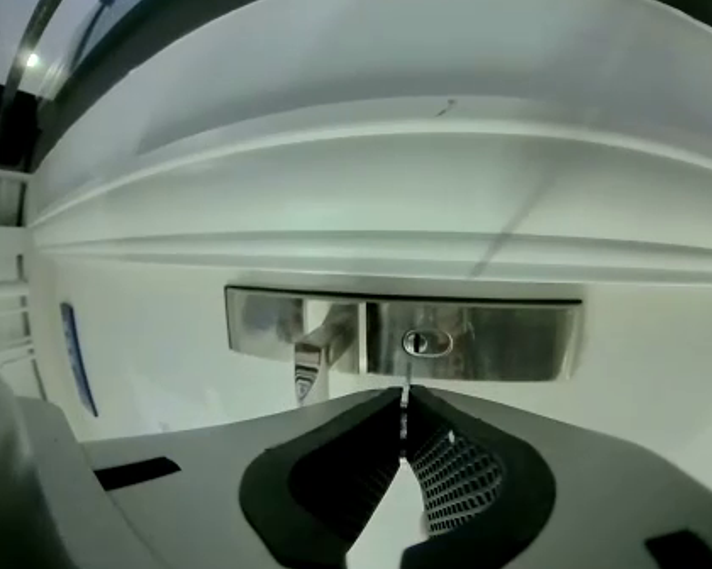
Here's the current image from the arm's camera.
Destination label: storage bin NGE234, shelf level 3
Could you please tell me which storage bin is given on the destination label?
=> Bin NGE234
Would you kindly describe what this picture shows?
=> A gripper with dark fingertips holds a thin metal object near the lock on a shiny metal handle plate, which is mounted on a white door.
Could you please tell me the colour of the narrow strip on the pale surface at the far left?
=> The narrow strip is blue.
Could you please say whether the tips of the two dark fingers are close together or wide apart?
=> Close together
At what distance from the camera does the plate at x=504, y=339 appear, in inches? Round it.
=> 7 inches
